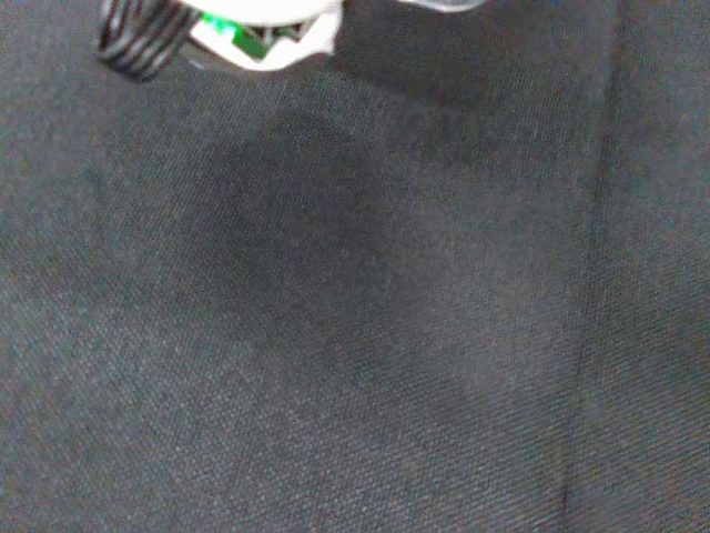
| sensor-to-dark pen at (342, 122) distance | Not in the image |
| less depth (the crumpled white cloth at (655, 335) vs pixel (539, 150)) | Not in frame |
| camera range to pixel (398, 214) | 12.6 cm |
